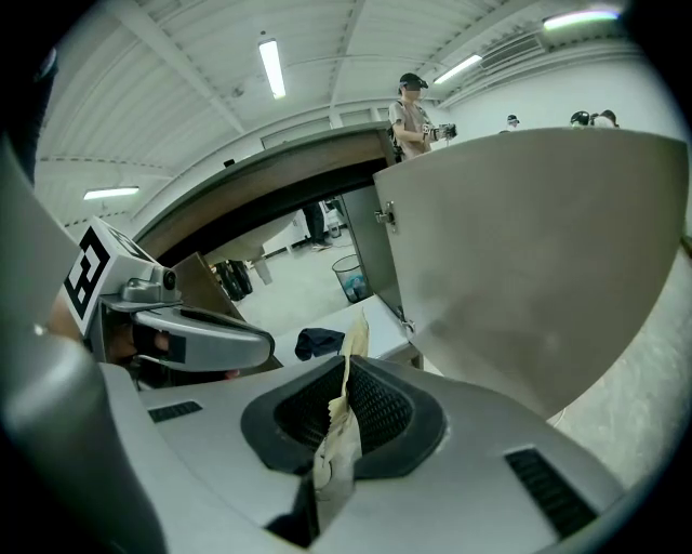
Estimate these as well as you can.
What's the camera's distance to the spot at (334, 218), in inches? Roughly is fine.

Looks like 130 inches.

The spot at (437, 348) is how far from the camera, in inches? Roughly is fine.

12 inches from the camera.

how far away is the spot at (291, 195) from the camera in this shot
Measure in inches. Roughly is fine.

I'd say 10 inches.

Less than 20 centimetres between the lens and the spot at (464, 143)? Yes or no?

yes

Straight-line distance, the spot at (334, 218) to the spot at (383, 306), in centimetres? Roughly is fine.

Roughly 303 centimetres in a straight line.

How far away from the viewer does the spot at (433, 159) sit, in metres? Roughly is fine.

Its depth is about 0.15 metres.

